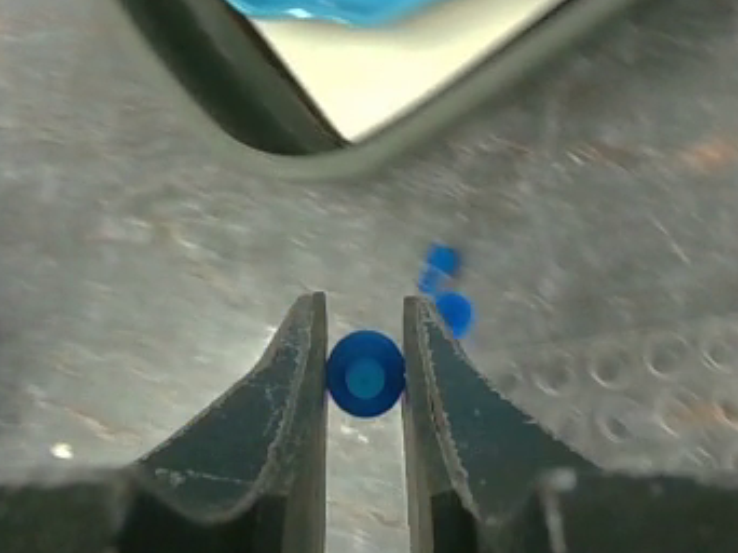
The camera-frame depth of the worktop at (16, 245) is 39.2 centimetres.
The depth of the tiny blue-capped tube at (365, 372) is 13.5 centimetres.
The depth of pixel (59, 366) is 37.4 centimetres.
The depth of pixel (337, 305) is 34.9 centimetres.
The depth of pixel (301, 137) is 35.7 centimetres.
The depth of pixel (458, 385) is 10.2 centimetres.
